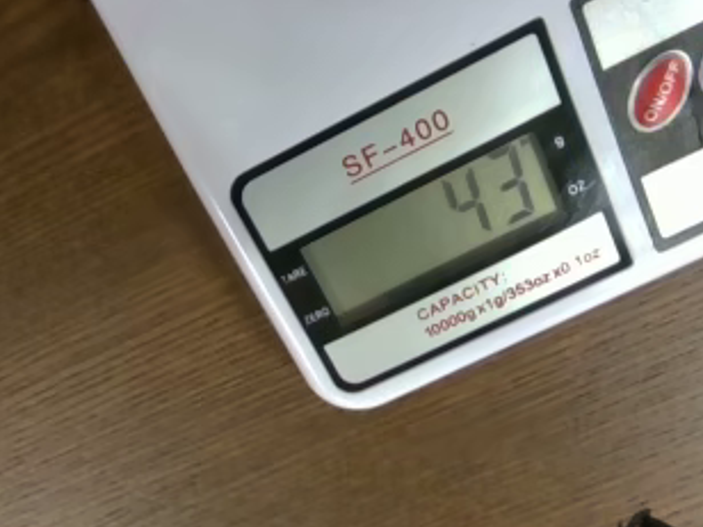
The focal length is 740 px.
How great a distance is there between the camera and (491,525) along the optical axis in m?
0.195

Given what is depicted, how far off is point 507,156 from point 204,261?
73mm

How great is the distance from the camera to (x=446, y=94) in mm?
148

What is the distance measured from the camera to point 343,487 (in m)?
0.191

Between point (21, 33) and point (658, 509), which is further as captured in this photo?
point (658, 509)

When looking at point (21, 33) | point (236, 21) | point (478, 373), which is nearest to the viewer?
point (236, 21)

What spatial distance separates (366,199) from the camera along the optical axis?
153 mm

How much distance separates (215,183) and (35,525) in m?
0.112

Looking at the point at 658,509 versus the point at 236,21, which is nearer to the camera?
the point at 236,21

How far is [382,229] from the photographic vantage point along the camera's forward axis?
155 millimetres

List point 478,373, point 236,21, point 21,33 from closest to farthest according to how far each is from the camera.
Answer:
point 236,21 → point 21,33 → point 478,373

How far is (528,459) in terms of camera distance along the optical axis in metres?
0.191

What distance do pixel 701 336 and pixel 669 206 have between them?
43mm

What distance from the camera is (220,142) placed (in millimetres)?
146

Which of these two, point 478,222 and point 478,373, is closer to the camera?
point 478,222

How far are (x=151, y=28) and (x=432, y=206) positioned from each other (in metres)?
0.066

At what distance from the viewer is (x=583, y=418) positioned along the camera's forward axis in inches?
7.46

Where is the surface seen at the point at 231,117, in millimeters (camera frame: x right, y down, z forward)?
(-24, -29, 145)

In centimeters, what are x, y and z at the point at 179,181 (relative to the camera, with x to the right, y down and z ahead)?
(-4.0, -1.9, 17.0)

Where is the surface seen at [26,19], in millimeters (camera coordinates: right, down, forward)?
(-73, -55, 160)

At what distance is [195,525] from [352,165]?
0.107m

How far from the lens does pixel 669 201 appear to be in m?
0.160
